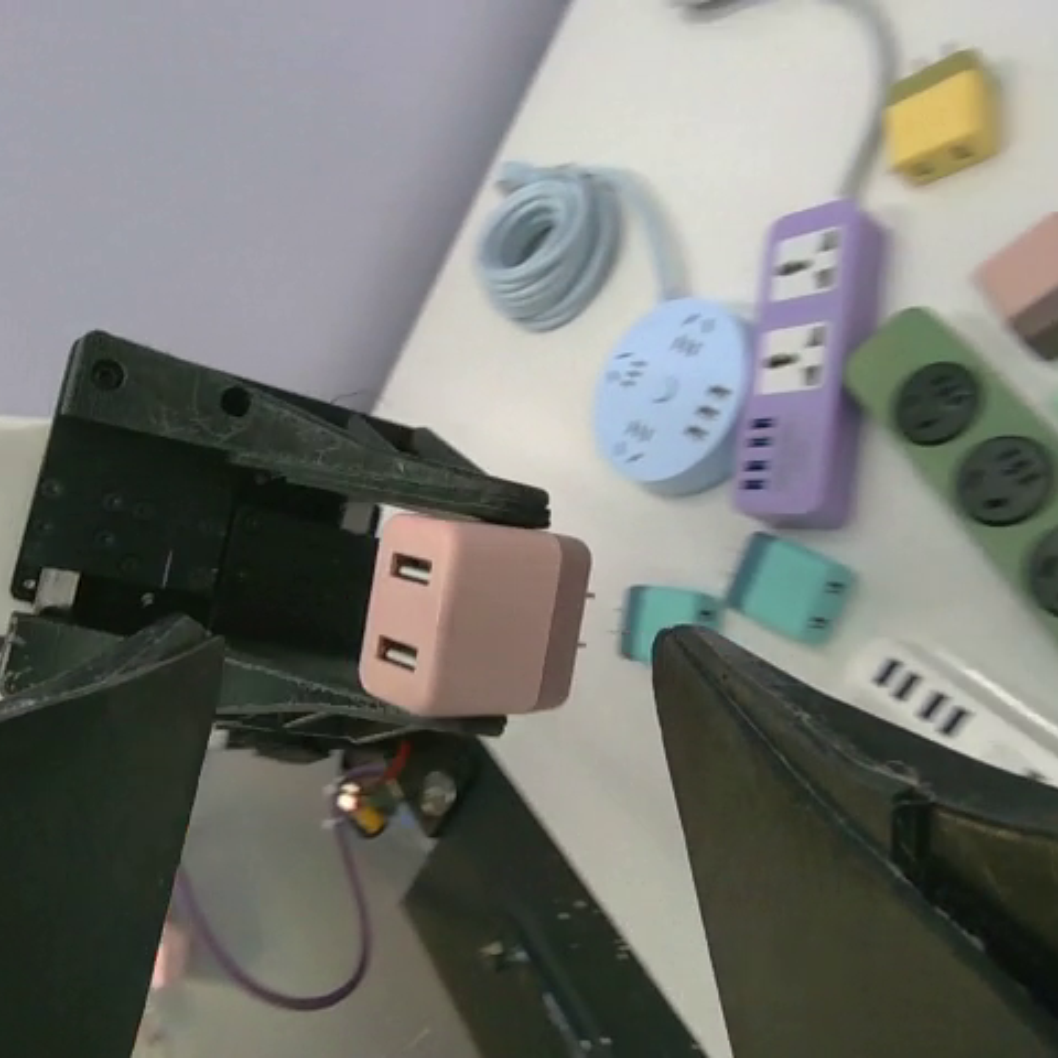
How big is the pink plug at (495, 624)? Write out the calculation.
Physical span ≈ 4.7 cm
Endpoints: (371, 605), (578, 638)
Apparent span = sqrt((578 - 371)^2 + (638 - 605)^2) = 210 px
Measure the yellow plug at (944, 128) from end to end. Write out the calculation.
Physical span ≈ 5.0 cm
Endpoints: (919, 70), (962, 167)
Apparent span = sqrt((962 - 919)^2 + (167 - 70)^2) = 106 px
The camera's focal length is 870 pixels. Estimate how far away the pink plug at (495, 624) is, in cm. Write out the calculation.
Distance from the camera = focal length * physical span / apparent span = 870 * 4.7 / 210 = 19.5 cm
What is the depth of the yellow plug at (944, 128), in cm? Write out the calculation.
Distance from the camera = focal length * physical span / apparent span = 870 * 5.0 / 106 = 41.0 cm
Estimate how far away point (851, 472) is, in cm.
41.0
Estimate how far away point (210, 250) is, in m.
0.71
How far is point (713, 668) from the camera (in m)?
0.12
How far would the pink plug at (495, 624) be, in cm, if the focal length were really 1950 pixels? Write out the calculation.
Distance from the camera = focal length * physical span / apparent span = 1950 * 4.7 / 210 = 43.6 cm
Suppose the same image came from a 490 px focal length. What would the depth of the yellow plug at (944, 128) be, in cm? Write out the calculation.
Distance from the camera = focal length * physical span / apparent span = 490 * 5.0 / 106 = 23.1 cm
